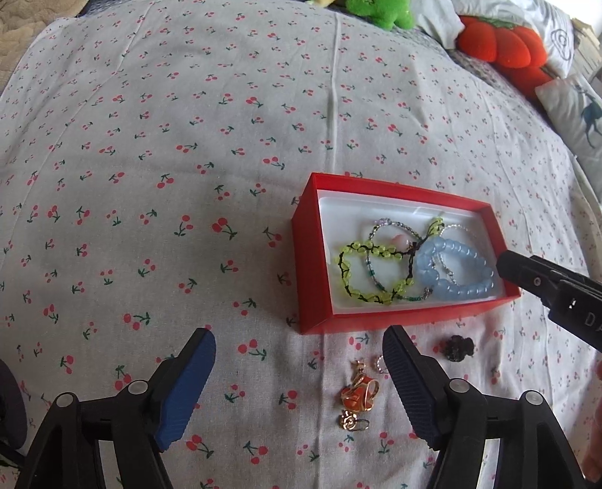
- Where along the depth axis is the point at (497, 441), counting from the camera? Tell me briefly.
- Roughly 16.2 cm from the viewpoint.
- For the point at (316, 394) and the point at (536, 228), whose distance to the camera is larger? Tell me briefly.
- The point at (536, 228) is further away.
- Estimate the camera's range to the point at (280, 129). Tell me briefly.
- 25.0 cm or so.
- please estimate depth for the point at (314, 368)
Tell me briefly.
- Maybe 17.7 cm.
